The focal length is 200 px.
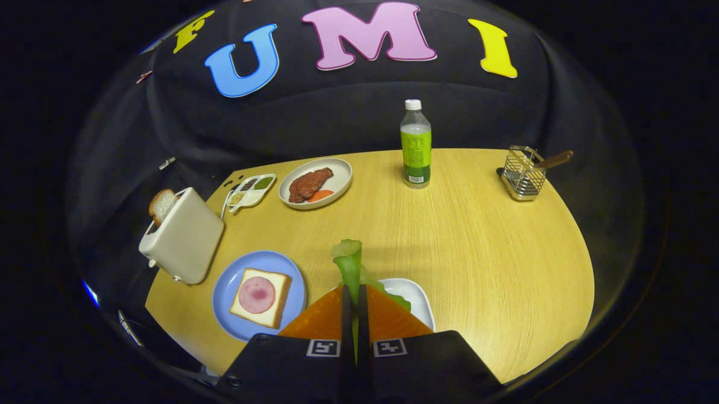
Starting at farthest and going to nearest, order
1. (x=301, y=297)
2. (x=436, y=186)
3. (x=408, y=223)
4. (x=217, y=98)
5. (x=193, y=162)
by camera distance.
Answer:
(x=193, y=162), (x=217, y=98), (x=436, y=186), (x=408, y=223), (x=301, y=297)

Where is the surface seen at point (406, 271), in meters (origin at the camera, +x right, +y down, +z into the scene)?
(0.073, 0.123, 0.280)

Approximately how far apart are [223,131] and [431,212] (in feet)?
2.750

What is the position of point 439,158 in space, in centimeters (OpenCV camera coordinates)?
(23.3, -14.9, 53.1)

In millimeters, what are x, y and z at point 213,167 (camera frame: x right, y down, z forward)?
(-726, -208, 774)

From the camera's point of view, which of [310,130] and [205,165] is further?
[205,165]

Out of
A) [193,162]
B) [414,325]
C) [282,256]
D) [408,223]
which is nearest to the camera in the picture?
[414,325]

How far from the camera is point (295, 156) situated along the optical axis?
710mm

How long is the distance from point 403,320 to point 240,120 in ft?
2.716

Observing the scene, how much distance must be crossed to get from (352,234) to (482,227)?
0.247 m

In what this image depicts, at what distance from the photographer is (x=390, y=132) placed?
1.986 ft

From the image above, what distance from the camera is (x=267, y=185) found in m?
0.565

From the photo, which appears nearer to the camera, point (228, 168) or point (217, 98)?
point (217, 98)

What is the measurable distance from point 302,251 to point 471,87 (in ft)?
2.291

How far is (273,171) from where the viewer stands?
670 millimetres

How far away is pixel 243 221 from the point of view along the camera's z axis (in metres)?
0.476

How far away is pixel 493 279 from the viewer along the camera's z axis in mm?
226

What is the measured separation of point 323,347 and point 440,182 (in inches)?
17.86

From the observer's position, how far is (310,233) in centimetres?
39.3

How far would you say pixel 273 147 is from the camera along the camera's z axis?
0.688 metres

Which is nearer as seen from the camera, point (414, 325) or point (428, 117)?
point (414, 325)

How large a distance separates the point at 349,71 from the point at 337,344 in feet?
2.133

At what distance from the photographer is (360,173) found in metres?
0.548
